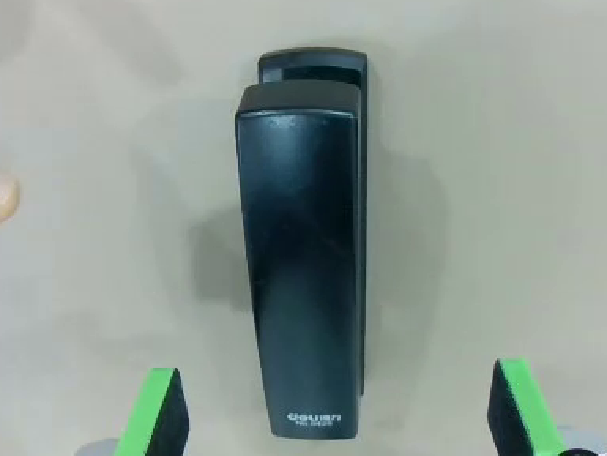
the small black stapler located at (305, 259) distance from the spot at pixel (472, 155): 7 cm
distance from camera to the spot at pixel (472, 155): 17 cm
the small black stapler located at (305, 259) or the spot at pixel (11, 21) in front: the small black stapler located at (305, 259)
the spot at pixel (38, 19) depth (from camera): 17 cm
